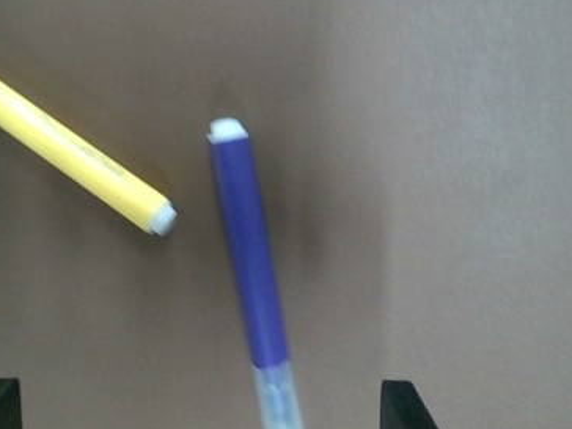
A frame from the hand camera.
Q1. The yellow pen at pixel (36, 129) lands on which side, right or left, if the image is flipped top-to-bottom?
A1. left

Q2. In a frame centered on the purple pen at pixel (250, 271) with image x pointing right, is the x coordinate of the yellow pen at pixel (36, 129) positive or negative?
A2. negative

